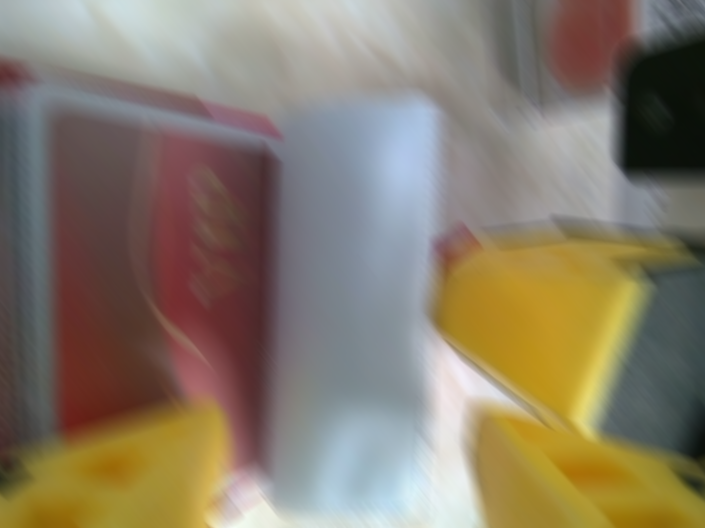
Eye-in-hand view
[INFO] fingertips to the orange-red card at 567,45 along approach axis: 18.0 cm
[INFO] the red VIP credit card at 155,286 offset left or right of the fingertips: left 4.2 cm
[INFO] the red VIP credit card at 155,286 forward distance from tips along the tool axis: 1.1 cm
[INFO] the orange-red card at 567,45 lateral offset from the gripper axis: right 11.2 cm
